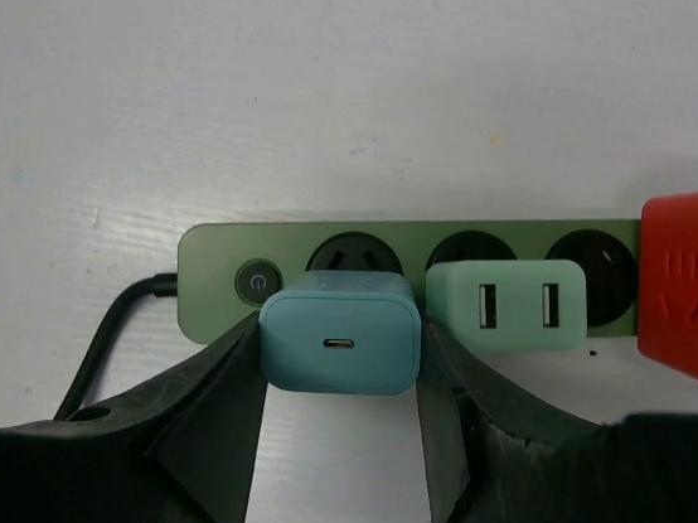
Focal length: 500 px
How far away does the spot at pixel x=29, y=252 sit from the point where this was shot? In centimetres, please. Leave out the unit.
21.0

I need to know: is the spot at pixel x=121, y=33 nearer the camera than the spot at pixel x=247, y=306 is? (Y/N)
N

I'd like the distance from the camera to the spot at pixel x=151, y=111. In centimetres, please. Leave out the unit.
21.4

Depth comparison between the spot at pixel x=528, y=117 and the spot at pixel x=697, y=296: which is farther?
spot at pixel x=528, y=117

What distance separates the spot at pixel x=474, y=212 from the camera? In centimetres, please. Leave out the unit.
21.2

Not the pixel distance, the real one: how far is the spot at pixel x=29, y=252 from the spot at pixel x=247, y=306? In centimetres, please. Leave out the unit.
10.4

Measure the straight-line distance from the spot at pixel x=697, y=296 to the spot at pixel x=151, y=111. In centimetres, please. Leave out the unit.
21.7

